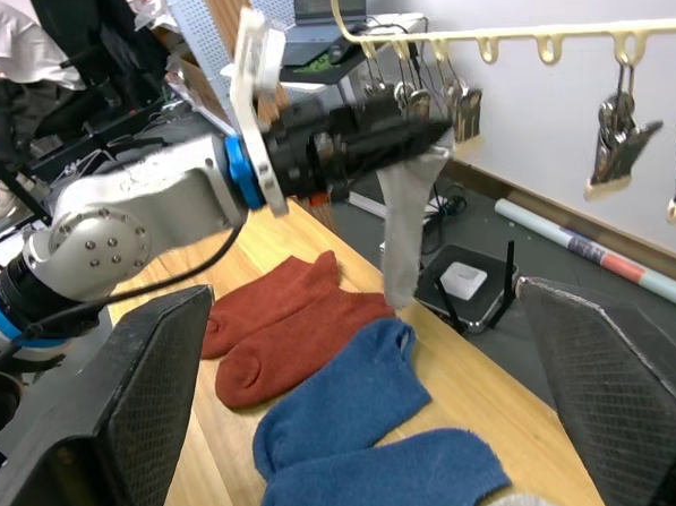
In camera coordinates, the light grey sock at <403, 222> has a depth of 354 mm.
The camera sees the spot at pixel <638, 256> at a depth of 1104 mm.
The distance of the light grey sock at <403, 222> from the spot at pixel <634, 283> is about 1014 mm.
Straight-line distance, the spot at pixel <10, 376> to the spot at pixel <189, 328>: 286 mm.
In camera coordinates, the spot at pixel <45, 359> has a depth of 296 mm.
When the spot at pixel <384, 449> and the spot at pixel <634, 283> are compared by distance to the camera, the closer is the spot at pixel <384, 449>.
